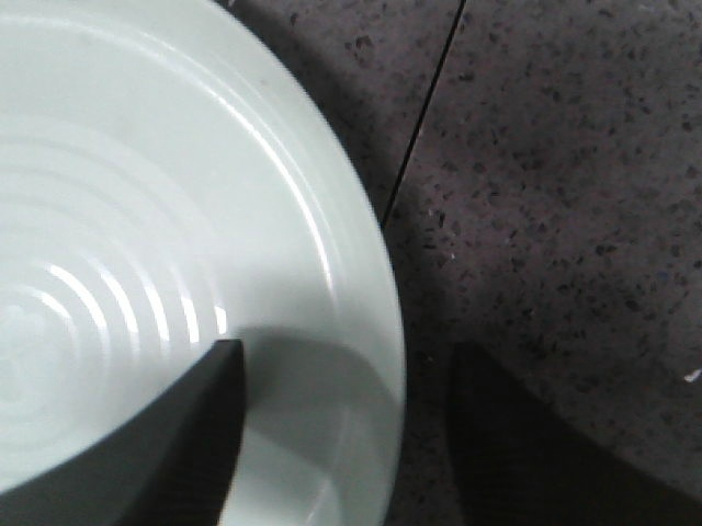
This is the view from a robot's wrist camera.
[request] How far from the camera would you say pixel [450, 186] is?
[reply] 0.133 m
[request] How much distance lies between pixel [621, 404] and pixel [450, 186], point to point?
[reply] 0.068 m
[request] How far apart are pixel [70, 399] and pixel [533, 414] in real space, point to point?
[reply] 0.111 m
[request] distance camera pixel [74, 382]
[reply] 0.136 m
